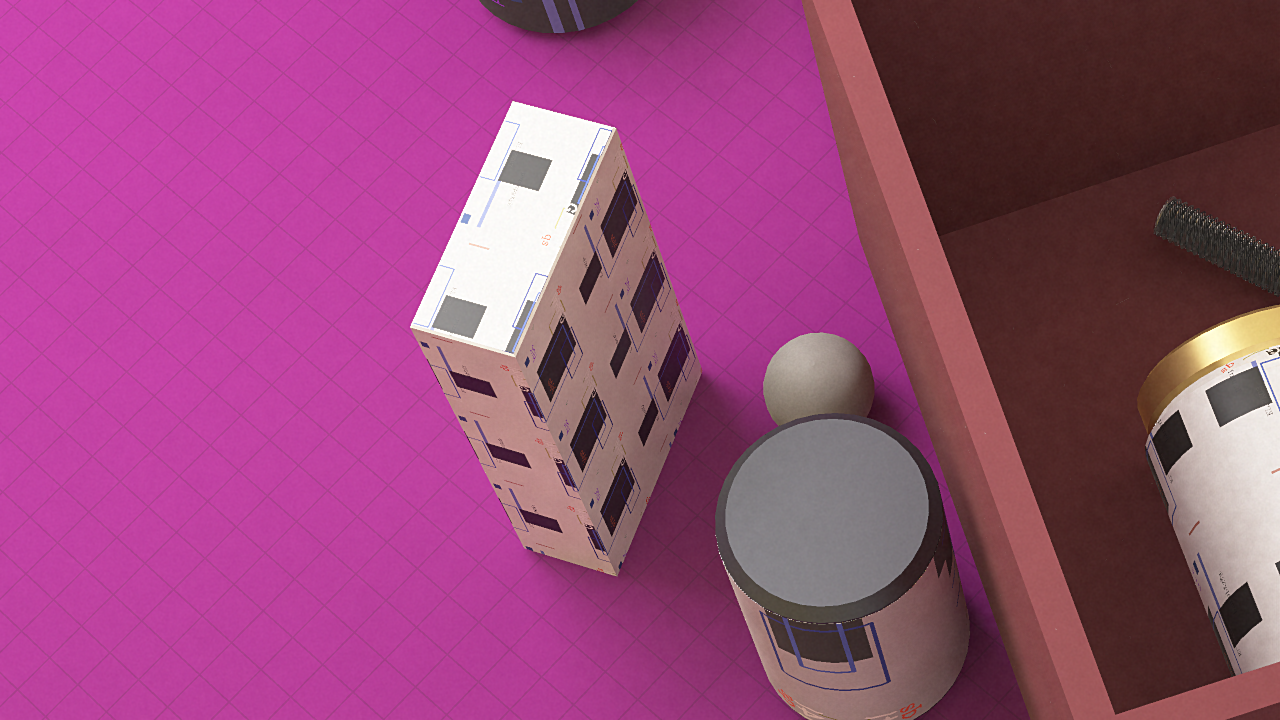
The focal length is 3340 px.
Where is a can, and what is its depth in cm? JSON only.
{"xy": [844, 569], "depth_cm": 106.6}
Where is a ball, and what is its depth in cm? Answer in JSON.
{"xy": [818, 379], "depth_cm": 117.8}
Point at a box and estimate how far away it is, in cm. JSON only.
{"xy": [561, 337], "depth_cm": 107.8}
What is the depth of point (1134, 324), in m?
1.206
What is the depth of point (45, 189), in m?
1.318
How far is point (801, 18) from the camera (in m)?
1.292
